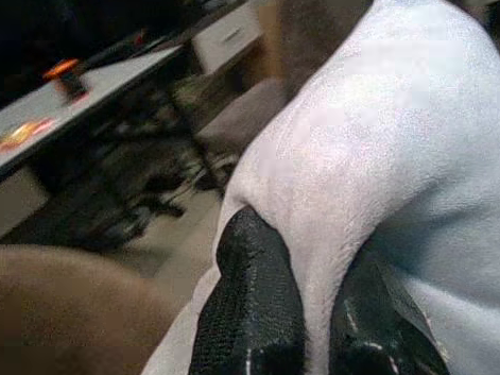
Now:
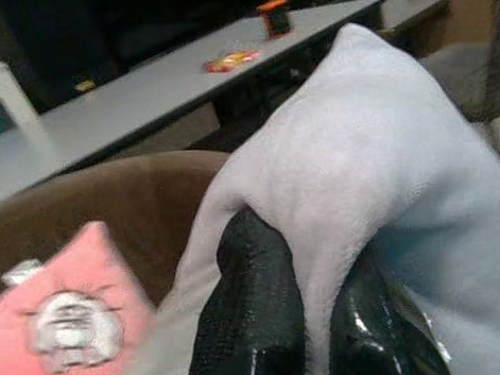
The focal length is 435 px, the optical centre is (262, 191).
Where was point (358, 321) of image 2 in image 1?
on the gripper
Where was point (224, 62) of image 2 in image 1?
[11, 138]
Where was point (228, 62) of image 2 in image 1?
[16, 137]
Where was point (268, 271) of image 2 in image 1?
on the gripper
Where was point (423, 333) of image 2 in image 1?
on the gripper
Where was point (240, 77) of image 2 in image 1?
[22, 154]
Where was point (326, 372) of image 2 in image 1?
on the gripper
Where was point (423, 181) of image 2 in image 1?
on the gripper
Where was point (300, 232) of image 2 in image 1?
moved
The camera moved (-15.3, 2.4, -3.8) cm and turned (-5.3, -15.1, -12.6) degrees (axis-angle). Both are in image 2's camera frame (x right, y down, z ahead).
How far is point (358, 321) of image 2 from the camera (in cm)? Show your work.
Same point in image 1: it moves with the camera, so can't triangulate
Estimated depth ≈ 5.8 cm
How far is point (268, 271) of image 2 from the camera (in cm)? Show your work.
Same point in image 1: it moves with the camera, so can't triangulate
Estimated depth ≈ 6.6 cm
